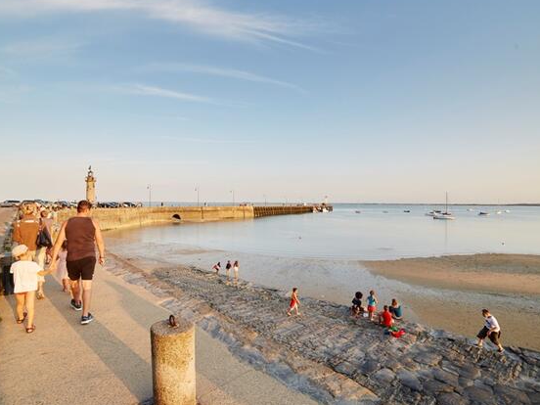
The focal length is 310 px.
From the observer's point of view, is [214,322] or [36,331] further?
[214,322]

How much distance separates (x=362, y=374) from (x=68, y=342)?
5357 millimetres

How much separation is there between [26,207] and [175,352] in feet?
19.7

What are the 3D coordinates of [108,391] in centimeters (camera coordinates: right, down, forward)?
(-211, 247, 392)

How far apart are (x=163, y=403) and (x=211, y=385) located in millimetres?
1060

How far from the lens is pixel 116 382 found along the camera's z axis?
13.6ft

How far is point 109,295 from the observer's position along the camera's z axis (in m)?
8.26

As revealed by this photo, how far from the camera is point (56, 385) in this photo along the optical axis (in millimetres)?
3969

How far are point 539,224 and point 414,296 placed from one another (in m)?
73.1

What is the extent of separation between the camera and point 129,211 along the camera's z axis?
50.5m

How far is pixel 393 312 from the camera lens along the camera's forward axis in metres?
9.67

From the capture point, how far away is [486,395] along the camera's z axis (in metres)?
5.69

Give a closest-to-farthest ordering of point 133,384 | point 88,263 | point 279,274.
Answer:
1. point 133,384
2. point 88,263
3. point 279,274

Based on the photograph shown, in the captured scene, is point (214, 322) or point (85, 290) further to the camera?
point (214, 322)

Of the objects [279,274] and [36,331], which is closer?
[36,331]

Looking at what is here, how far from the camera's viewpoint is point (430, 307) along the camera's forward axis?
1342 cm

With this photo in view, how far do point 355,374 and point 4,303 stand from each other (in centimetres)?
783

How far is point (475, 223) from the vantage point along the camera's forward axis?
7011cm

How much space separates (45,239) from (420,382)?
9079 mm

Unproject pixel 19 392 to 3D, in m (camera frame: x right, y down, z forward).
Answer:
(-3.19, 2.42, 3.77)

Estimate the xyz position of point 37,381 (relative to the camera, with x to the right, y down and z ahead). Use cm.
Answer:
(-316, 243, 405)

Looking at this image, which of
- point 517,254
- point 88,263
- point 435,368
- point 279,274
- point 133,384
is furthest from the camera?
point 517,254

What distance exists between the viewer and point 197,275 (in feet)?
49.8
